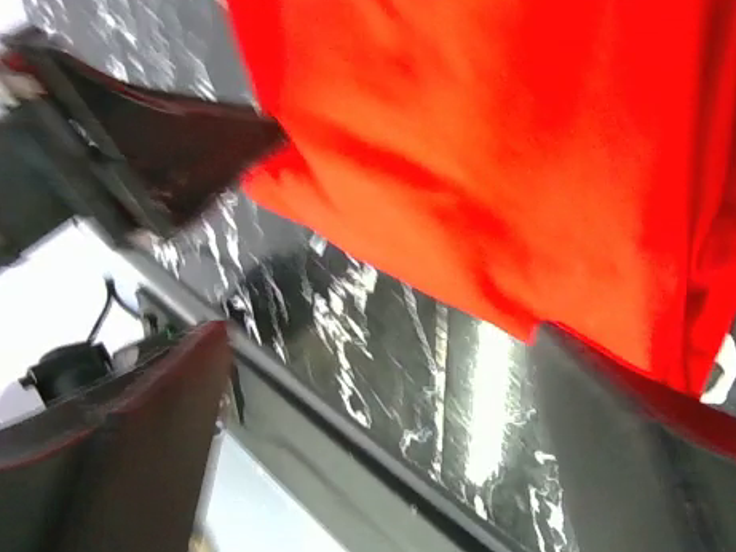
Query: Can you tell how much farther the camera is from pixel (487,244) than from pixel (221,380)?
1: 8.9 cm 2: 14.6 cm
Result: 1
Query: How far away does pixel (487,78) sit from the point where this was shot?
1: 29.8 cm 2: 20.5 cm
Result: 2
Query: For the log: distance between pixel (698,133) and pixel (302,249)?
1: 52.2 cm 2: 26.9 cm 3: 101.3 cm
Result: 2
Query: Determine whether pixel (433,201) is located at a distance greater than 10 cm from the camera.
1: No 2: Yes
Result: 2
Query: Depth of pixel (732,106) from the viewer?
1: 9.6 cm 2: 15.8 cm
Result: 2
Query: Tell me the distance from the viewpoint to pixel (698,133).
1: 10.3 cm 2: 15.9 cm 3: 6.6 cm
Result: 2
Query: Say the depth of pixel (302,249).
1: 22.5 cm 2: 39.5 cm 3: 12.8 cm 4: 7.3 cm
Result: 2
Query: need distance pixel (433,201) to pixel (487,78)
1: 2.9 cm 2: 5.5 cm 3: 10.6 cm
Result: 2
